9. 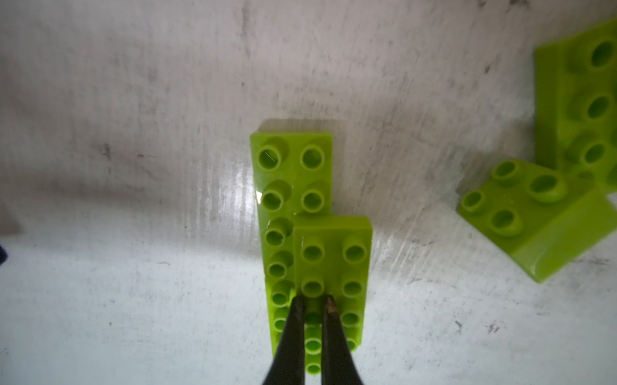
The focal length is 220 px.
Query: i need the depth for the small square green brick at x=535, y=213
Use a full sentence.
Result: The z-distance from the camera to the small square green brick at x=535, y=213 is 7.7 cm.
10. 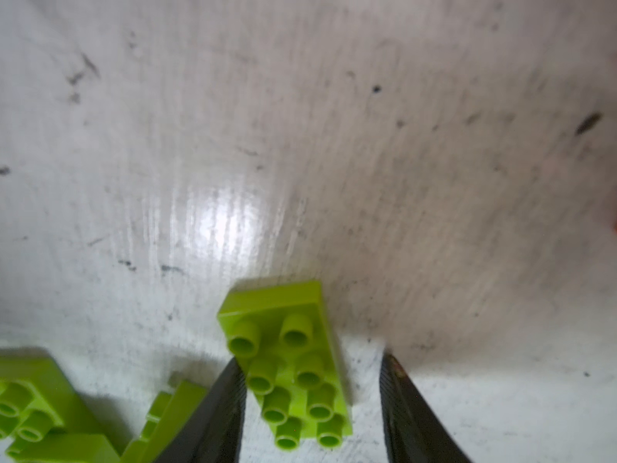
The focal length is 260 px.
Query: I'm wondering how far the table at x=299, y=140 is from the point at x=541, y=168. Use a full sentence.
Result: The Euclidean distance from the point at x=541, y=168 to the table at x=299, y=140 measures 6.5 cm.
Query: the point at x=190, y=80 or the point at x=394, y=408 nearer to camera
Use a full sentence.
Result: In the comparison between the point at x=190, y=80 and the point at x=394, y=408, the closer to the camera is the point at x=190, y=80.
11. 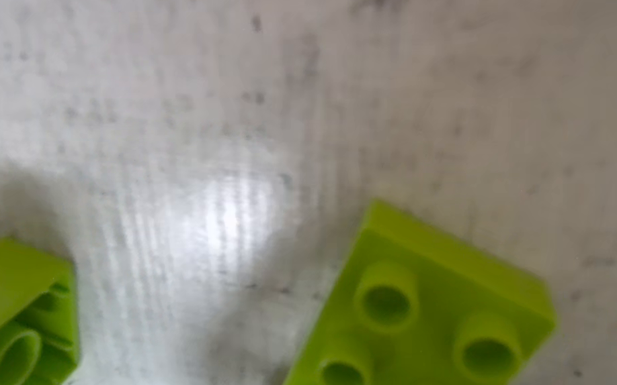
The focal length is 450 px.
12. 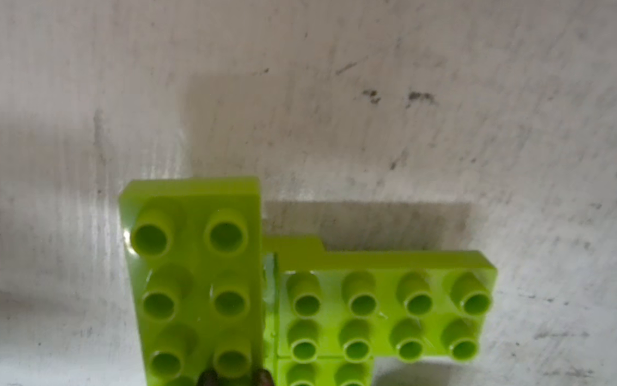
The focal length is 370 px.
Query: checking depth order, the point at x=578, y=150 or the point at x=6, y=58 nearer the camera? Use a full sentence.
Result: Of the point at x=6, y=58 and the point at x=578, y=150, the one nearer the lens is the point at x=6, y=58.
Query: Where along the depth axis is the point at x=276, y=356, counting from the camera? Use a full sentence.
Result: The distance from the camera to the point at x=276, y=356 is 11.9 cm.
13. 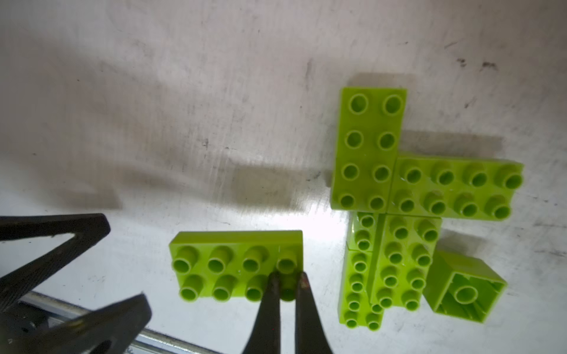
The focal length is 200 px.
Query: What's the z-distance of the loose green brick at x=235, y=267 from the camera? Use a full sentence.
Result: The scene depth at the loose green brick at x=235, y=267 is 10.4 cm.
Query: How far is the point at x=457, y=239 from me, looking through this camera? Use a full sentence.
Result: The estimated depth of the point at x=457, y=239 from the camera is 14.1 cm.
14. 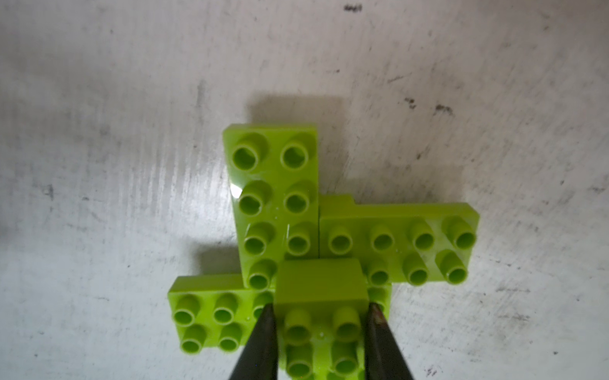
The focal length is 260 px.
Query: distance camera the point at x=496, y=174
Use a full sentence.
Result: The image puts the point at x=496, y=174 at a depth of 11.8 cm.
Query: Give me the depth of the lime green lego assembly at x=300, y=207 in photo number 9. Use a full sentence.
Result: The range from the camera to the lime green lego assembly at x=300, y=207 in photo number 9 is 9.3 cm.
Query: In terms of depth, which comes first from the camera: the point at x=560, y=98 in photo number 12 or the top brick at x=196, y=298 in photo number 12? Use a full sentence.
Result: Between the point at x=560, y=98 in photo number 12 and the top brick at x=196, y=298 in photo number 12, the one that comes first in depth is the top brick at x=196, y=298 in photo number 12.
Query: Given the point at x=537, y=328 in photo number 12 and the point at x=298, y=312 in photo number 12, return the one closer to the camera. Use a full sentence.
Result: Of the two, the point at x=537, y=328 in photo number 12 and the point at x=298, y=312 in photo number 12, the one nearest the camera is the point at x=298, y=312 in photo number 12.
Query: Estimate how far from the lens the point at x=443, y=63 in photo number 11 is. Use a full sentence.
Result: The distance from the camera to the point at x=443, y=63 in photo number 11 is 7.0 cm.
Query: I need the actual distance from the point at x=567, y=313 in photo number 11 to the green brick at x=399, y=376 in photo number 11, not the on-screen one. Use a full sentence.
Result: Measured in 3D, the distance from the point at x=567, y=313 in photo number 11 to the green brick at x=399, y=376 in photo number 11 is 3.1 cm.
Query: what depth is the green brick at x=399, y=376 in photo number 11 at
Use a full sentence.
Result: The green brick at x=399, y=376 in photo number 11 sits 7.8 cm from the camera.
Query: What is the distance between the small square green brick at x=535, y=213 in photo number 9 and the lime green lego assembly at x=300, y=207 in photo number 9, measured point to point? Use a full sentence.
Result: The direct distance between the small square green brick at x=535, y=213 in photo number 9 and the lime green lego assembly at x=300, y=207 in photo number 9 works out to 8.6 cm.
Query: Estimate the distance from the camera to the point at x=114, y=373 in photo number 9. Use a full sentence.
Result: The depth of the point at x=114, y=373 in photo number 9 is 13.8 cm.
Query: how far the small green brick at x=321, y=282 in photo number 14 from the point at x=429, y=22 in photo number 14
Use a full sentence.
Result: The direct distance between the small green brick at x=321, y=282 in photo number 14 and the point at x=429, y=22 in photo number 14 works out to 10.0 cm.
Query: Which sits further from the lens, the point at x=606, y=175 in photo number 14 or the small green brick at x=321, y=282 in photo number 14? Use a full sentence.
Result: When the small green brick at x=321, y=282 in photo number 14 and the point at x=606, y=175 in photo number 14 are compared by camera distance, the farther is the point at x=606, y=175 in photo number 14.
